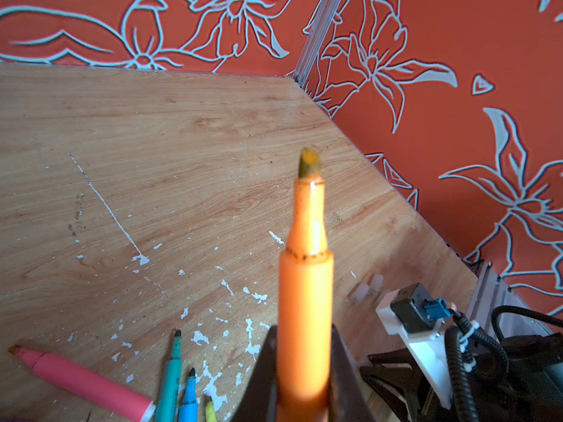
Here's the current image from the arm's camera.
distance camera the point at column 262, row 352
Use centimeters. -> 7.9 cm
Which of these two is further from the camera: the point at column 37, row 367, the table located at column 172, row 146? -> The table located at column 172, row 146
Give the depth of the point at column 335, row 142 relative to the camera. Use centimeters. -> 60.4 cm
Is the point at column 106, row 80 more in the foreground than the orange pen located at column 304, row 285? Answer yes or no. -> No
